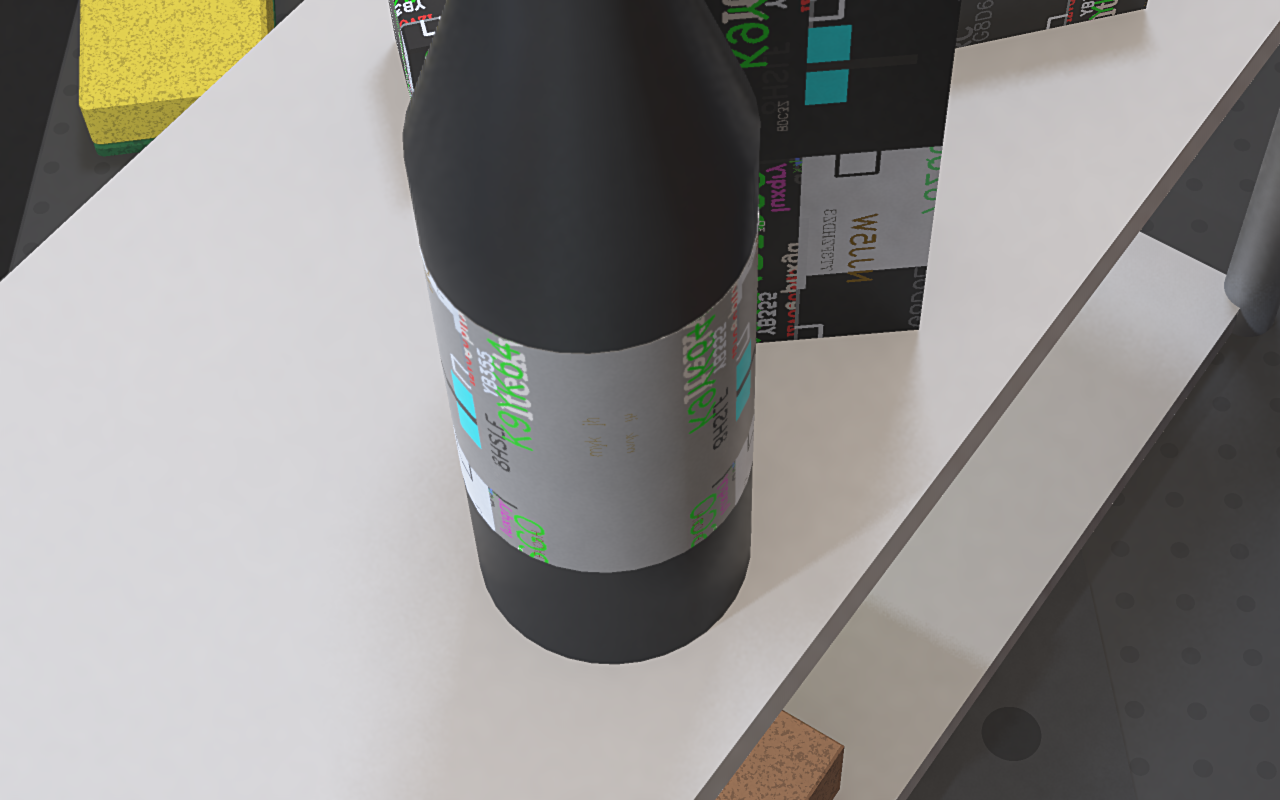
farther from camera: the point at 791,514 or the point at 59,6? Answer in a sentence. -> From the camera's viewpoint, the farther of the point at 791,514 and the point at 59,6 is the point at 59,6.
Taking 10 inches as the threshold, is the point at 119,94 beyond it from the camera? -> Yes.
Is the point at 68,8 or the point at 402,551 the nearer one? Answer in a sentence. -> Between the point at 68,8 and the point at 402,551, the one that comes first in depth is the point at 402,551.
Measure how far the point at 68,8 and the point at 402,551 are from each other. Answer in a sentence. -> The distance of the point at 68,8 from the point at 402,551 is about 60.7 inches.
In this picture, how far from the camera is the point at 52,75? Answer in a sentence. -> Seen from the camera, the point at 52,75 lies at a depth of 73.4 inches.
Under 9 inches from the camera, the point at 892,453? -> No.
